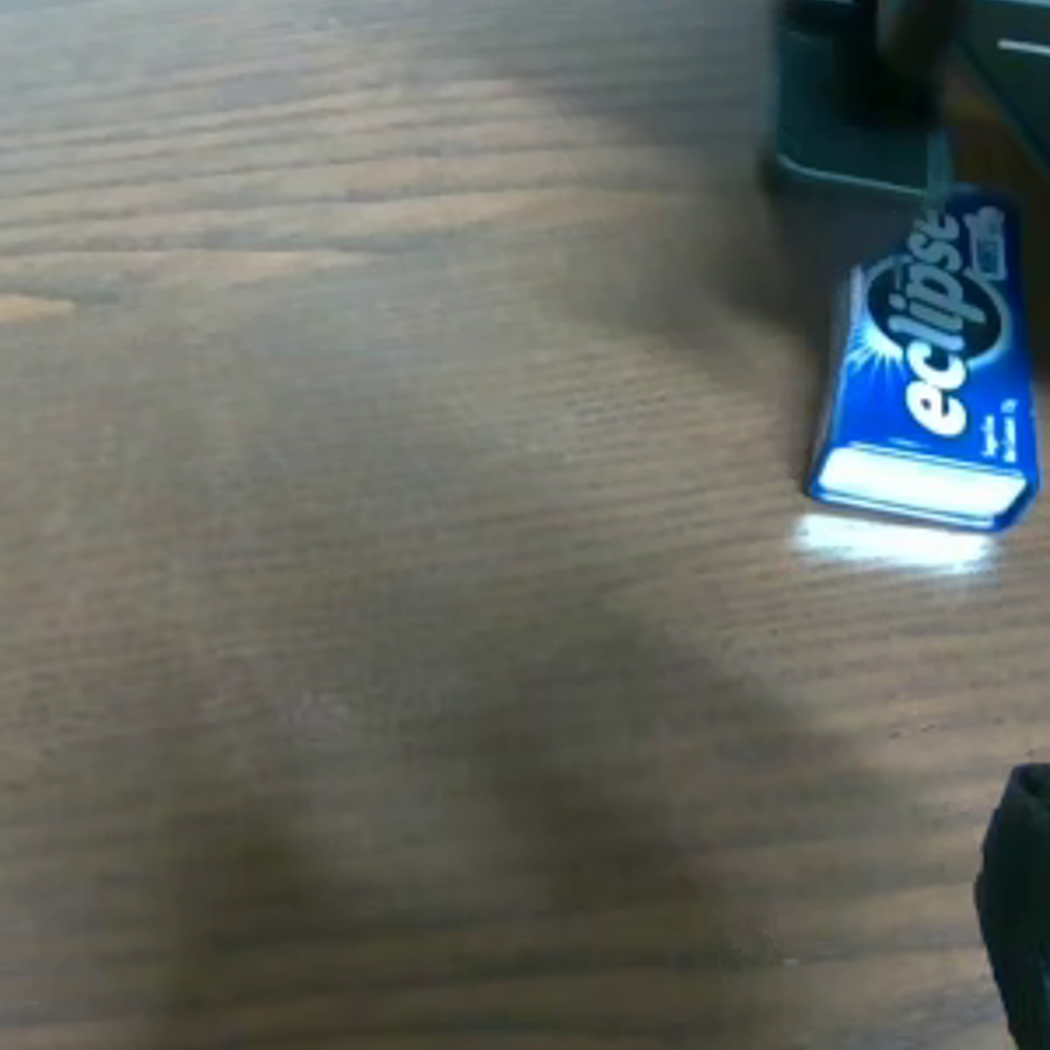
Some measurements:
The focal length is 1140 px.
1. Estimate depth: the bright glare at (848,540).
22.9 centimetres
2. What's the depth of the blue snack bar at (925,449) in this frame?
21.2 centimetres
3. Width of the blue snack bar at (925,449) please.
3.7 centimetres
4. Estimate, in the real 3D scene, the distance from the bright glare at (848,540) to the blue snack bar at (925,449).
2.7 centimetres
